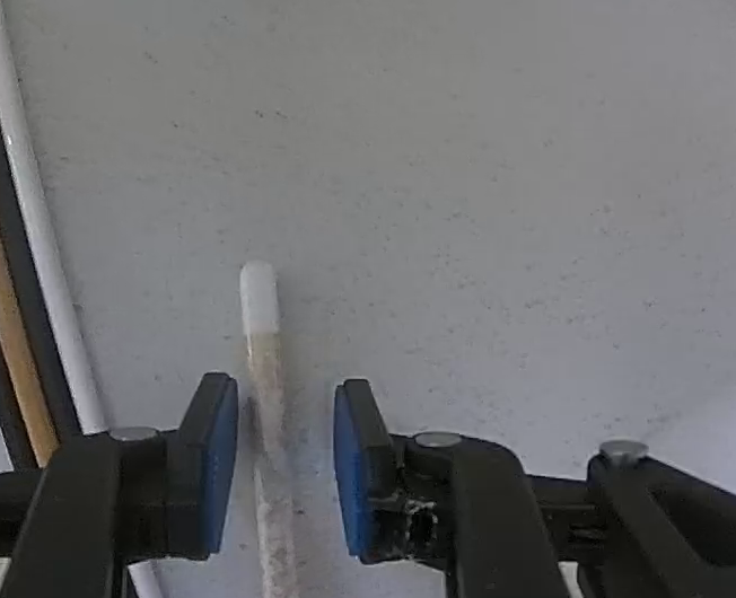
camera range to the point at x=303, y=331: 188 millimeters
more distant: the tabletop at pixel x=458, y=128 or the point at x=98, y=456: the tabletop at pixel x=458, y=128
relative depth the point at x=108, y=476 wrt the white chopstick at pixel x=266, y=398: -93 millimeters
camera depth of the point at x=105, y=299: 179 millimeters
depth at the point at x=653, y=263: 211 millimeters
